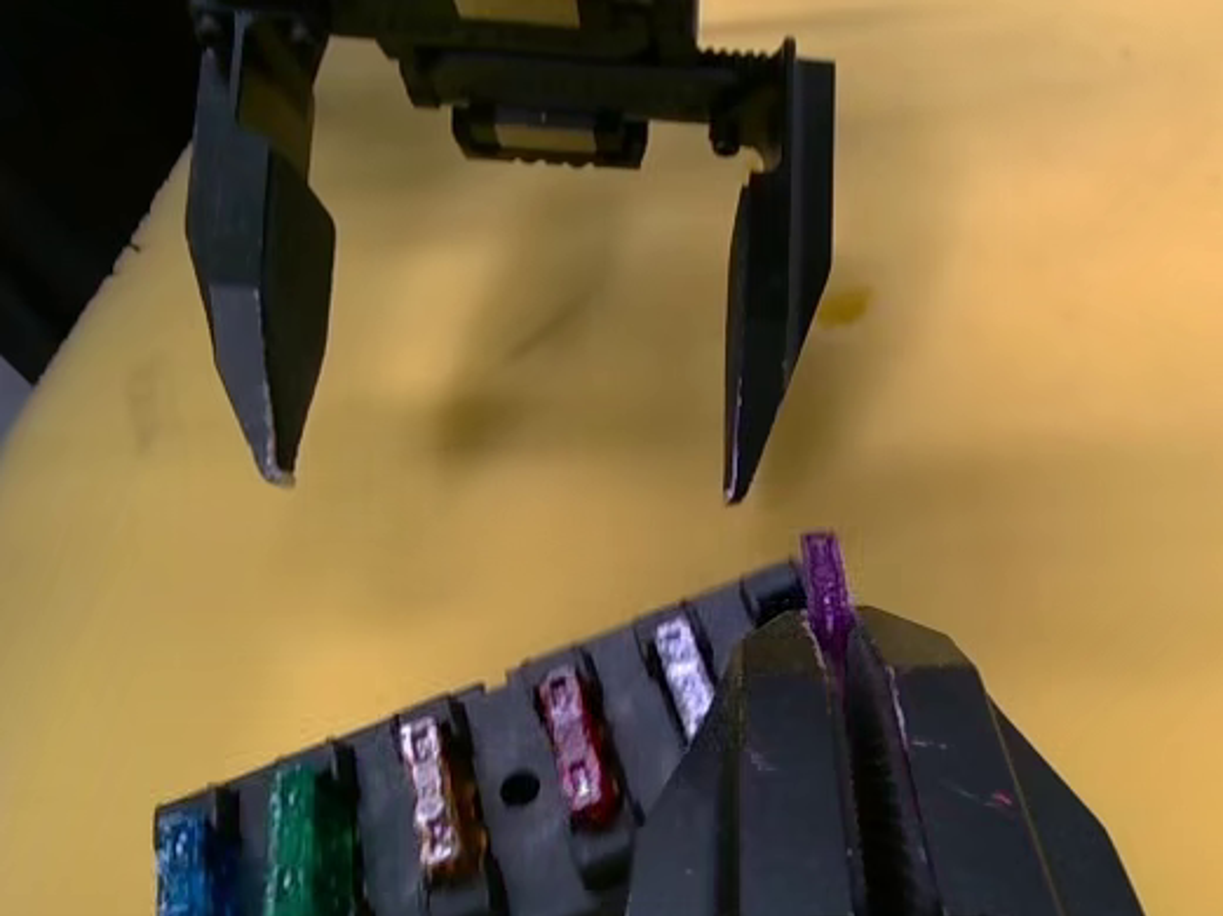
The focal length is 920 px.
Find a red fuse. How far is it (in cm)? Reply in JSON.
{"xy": [592, 797], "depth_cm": 11.0}
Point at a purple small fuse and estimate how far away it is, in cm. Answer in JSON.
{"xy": [832, 616], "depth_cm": 10.0}
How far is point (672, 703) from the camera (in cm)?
11.9
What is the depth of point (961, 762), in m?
0.069
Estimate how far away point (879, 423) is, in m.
0.164
